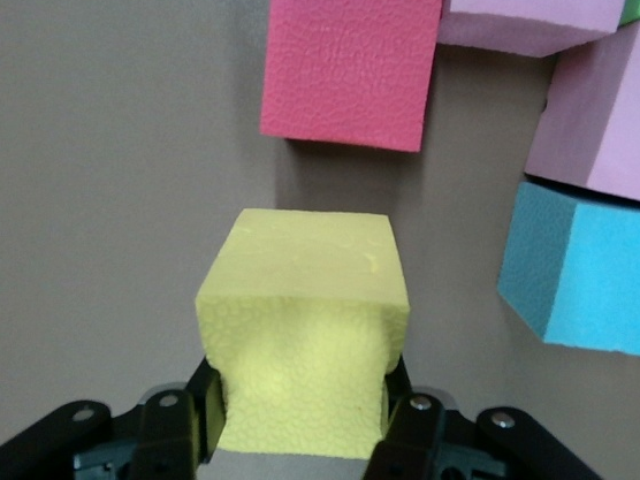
Q1. Exchanging the pink block seen at (x=351, y=33) with the light blue block seen at (x=600, y=273), does the pink block seen at (x=351, y=33) travel toward the image's right or left side?
a. right
b. left
A1. a

Q2. Plotting raw top-origin pixel (x, y) centers on a standard y-up chart, which point sits nearer the chart's bottom, the yellow block seen at (x=303, y=307) or the pink block seen at (x=351, y=33)?
a. the pink block
b. the yellow block
A2. a

Q3. Does moving the yellow block seen at (x=303, y=307) leftward, as the camera sees it, eat into the gap between it and the light blue block seen at (x=600, y=273)?
a. yes
b. no
A3. b

